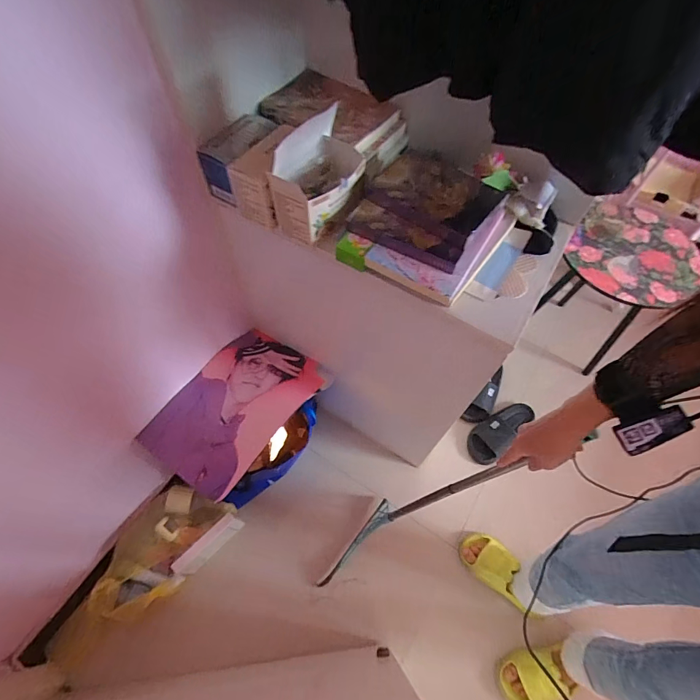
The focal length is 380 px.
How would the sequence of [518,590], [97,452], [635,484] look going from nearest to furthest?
[635,484] < [97,452] < [518,590]

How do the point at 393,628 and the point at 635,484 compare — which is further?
the point at 393,628

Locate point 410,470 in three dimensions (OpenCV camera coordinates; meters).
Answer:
(0.196, 0.391, 1.222)

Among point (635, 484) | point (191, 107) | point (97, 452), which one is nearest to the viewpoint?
point (191, 107)

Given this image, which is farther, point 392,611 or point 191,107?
point 392,611

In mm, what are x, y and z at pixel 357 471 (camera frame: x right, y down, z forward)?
(23, 394, 1220)

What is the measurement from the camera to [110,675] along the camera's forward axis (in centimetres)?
98.7

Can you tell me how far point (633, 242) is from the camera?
1089 millimetres

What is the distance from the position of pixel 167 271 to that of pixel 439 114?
2.004 ft

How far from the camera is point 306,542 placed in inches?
44.27

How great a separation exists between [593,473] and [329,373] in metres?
0.641

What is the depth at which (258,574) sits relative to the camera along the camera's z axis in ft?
3.418

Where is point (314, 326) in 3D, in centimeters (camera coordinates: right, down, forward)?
(-9.9, -6.5, 104.2)

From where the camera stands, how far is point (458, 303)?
1.907ft

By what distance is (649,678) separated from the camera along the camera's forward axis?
1.975ft

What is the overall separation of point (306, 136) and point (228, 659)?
1.221 metres

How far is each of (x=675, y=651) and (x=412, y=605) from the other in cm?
63.8

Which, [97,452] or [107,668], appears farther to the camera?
[107,668]

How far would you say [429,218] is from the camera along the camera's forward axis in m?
0.562

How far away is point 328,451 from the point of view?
1212 mm

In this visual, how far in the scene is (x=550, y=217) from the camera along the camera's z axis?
0.651 meters

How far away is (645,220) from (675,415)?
98.7cm

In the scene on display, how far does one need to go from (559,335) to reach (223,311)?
128.4 centimetres
